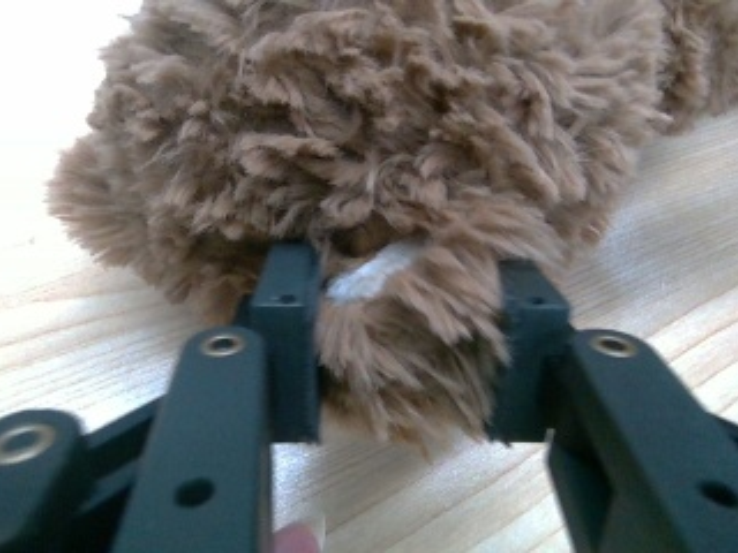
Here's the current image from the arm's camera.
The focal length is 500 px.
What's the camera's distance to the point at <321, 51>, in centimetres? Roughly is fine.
9 centimetres.
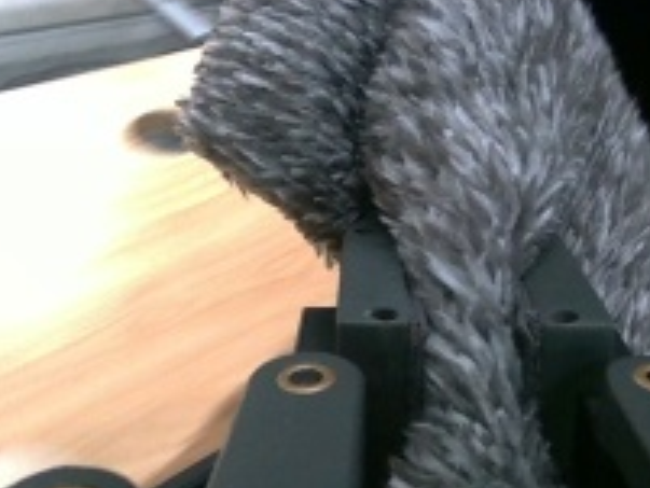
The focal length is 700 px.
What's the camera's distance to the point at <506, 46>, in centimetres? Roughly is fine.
11 centimetres.
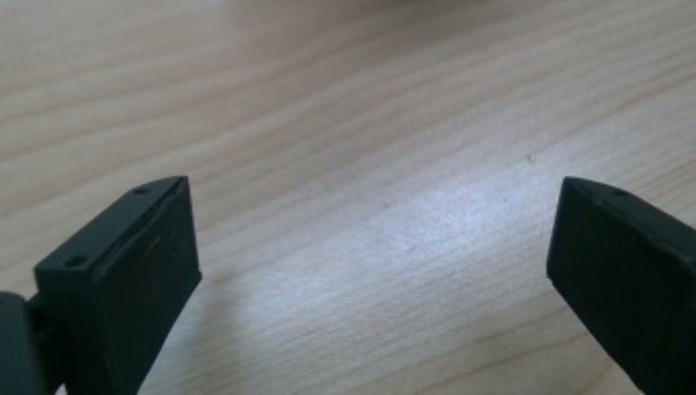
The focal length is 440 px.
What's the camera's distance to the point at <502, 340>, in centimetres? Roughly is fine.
11 centimetres.
